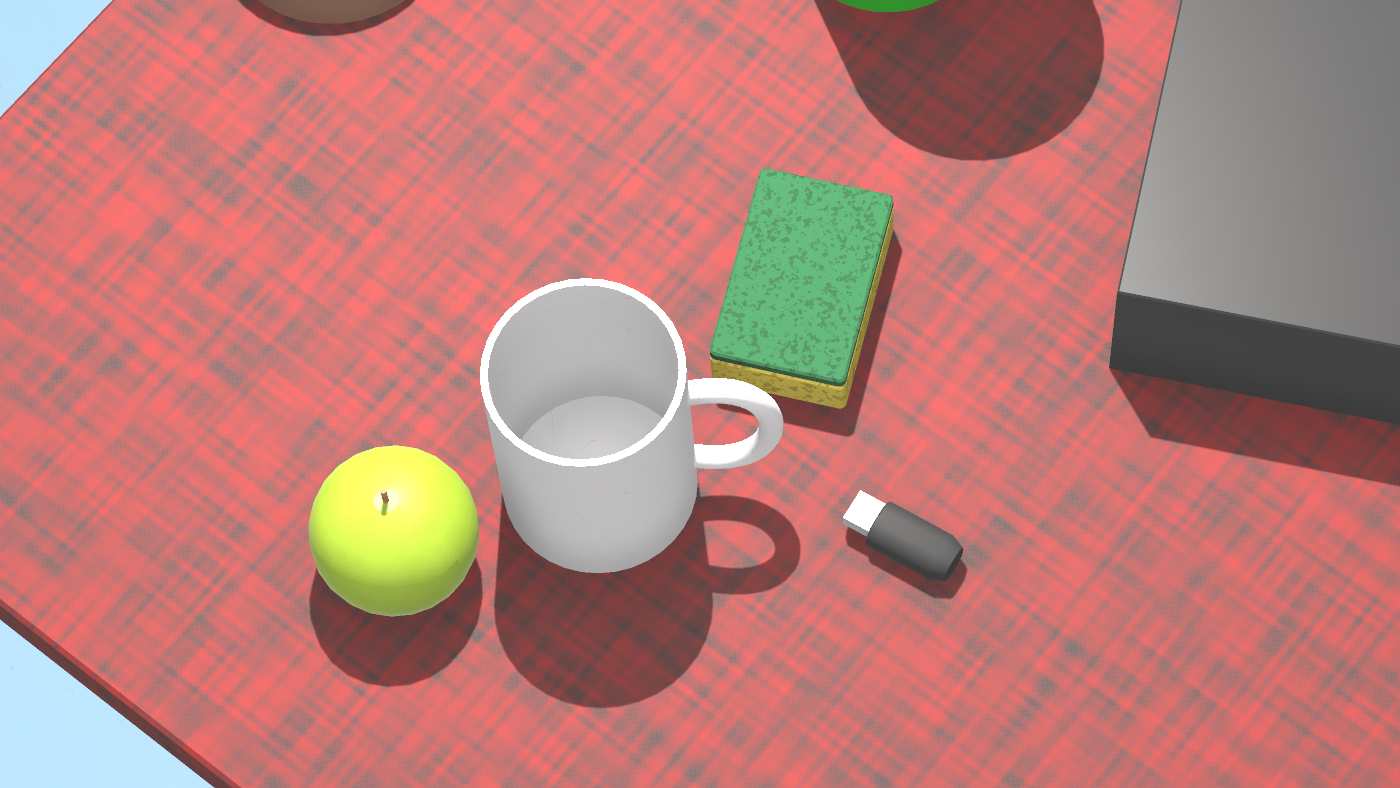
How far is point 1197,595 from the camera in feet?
5.955

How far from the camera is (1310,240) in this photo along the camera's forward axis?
179.6cm

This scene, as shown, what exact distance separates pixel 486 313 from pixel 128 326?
151 mm

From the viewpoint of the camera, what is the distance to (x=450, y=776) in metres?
1.796

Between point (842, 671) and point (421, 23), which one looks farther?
point (421, 23)

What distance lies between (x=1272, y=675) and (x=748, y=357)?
0.818 feet

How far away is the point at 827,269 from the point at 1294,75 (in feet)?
0.680

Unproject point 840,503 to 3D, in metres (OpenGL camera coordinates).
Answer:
(0.058, -0.045, -1.838)

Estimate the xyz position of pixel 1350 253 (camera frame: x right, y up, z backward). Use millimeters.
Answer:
(261, 56, -1793)

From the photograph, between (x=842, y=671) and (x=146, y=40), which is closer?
(x=842, y=671)

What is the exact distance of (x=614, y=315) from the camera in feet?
5.846

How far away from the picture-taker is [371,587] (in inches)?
70.12

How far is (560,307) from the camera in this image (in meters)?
1.775

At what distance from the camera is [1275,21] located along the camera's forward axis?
1.838 meters

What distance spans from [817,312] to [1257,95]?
201mm

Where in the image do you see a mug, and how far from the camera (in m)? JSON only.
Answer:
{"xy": [596, 403], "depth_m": 1.856}

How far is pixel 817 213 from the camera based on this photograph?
1860 mm
